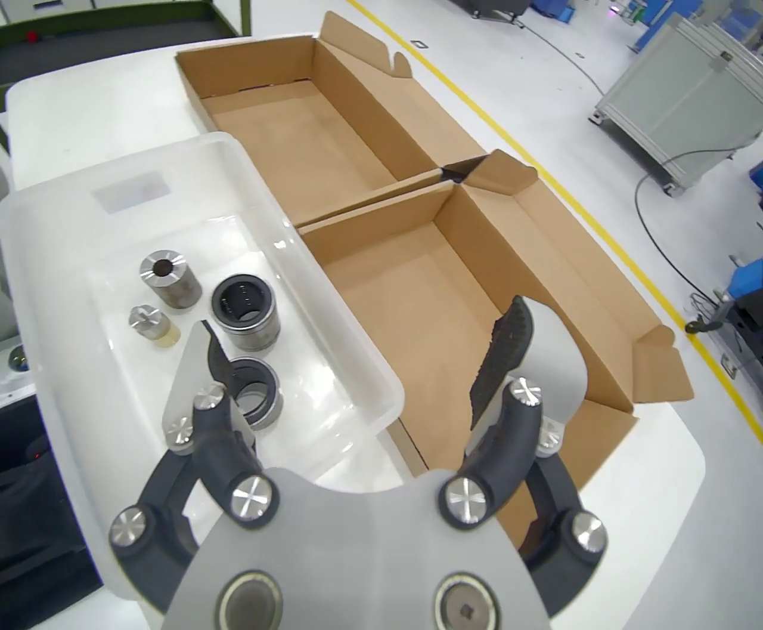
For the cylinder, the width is 4 centimeters.
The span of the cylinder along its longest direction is 6 centimeters.
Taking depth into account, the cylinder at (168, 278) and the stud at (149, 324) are 4 centimeters apart.
